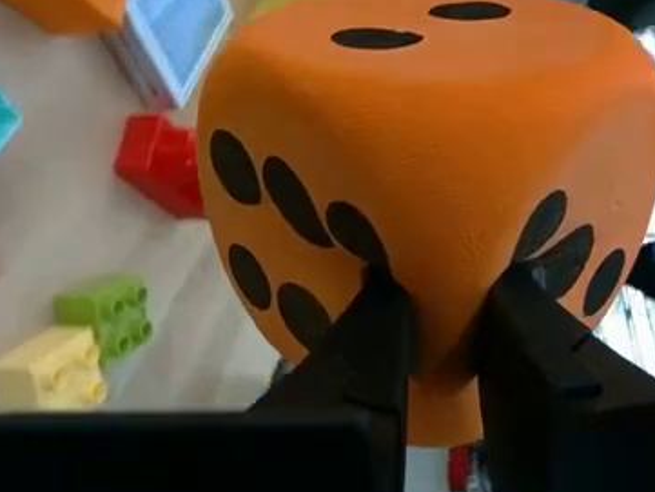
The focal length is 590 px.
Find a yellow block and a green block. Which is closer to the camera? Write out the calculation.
Yellow block: pixel (48, 374), depth ≈ 20.8 cm
Green block: pixel (104, 305), depth ≈ 23.8 cm
Compare the depths: 20.8 < 23.8
Closer to the camera: yellow block
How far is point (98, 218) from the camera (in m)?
0.27
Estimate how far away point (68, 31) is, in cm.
23.9
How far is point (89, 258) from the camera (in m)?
0.26
